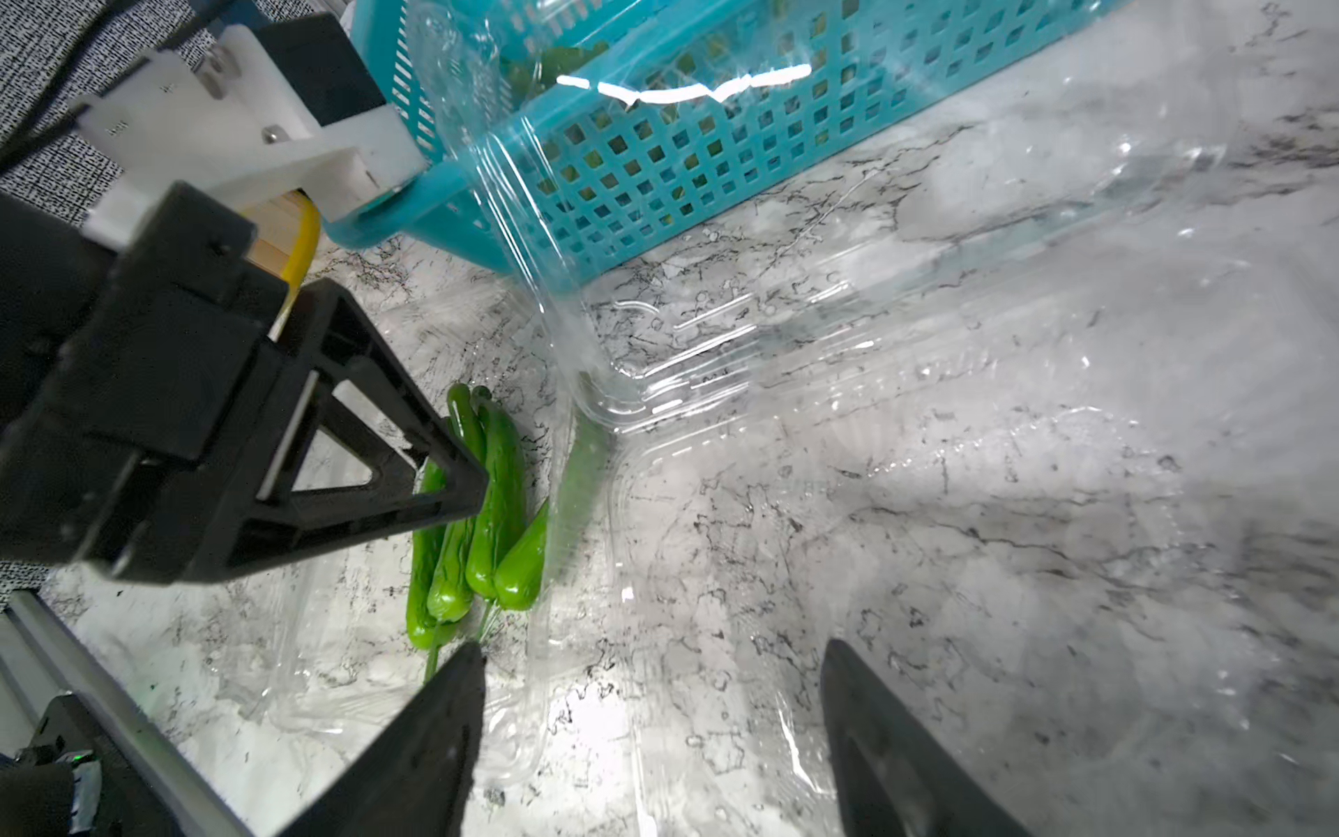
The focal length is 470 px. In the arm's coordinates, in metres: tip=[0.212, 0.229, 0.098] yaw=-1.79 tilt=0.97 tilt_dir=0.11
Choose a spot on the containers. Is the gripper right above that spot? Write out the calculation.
Containers: at (726, 363)
Spot straight below the gripper: (759, 658)
Offset right in the image ≈ -0.005 m
Offset up in the image ≈ 0.114 m
Image right, in the arm's axes = (cos(yaw), sin(yaw)) = (cos(-1.79), sin(-1.79)) = (-0.217, -0.976)
Image up, in the arm's axes = (-sin(yaw), cos(yaw)) = (0.976, -0.217)
Move = offset right * image right + offset up * image up = -0.005 * (-0.217, -0.976) + 0.114 * (0.976, -0.217) = (0.112, -0.020) m
Goal = tip + move = (0.212, 0.229) + (0.112, -0.020) = (0.324, 0.209) m
Distance to move = sqrt(0.112^2 + (-0.020)^2) = 0.114 m
Lined up (within 0.02 m)? 0.114 >= 0.02, so no
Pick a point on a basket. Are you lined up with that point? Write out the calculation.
Basket: at (653, 166)
Spot straight below the gripper: (759, 658)
Offset right in the image ≈ -0.017 m
Offset up in the image ≈ 0.180 m
Image right, in the arm's axes = (cos(yaw), sin(yaw)) = (cos(-1.79), sin(-1.79)) = (-0.217, -0.976)
Image up, in the arm's axes = (-sin(yaw), cos(yaw)) = (0.976, -0.217)
Move = offset right * image right + offset up * image up = -0.017 * (-0.217, -0.976) + 0.180 * (0.976, -0.217) = (0.179, -0.022) m
Goal = tip + move = (0.212, 0.229) + (0.179, -0.022) = (0.391, 0.207) m
Distance to move = sqrt(0.179^2 + (-0.022)^2) = 0.180 m
Lined up (within 0.02 m)? 0.180 >= 0.02, so no
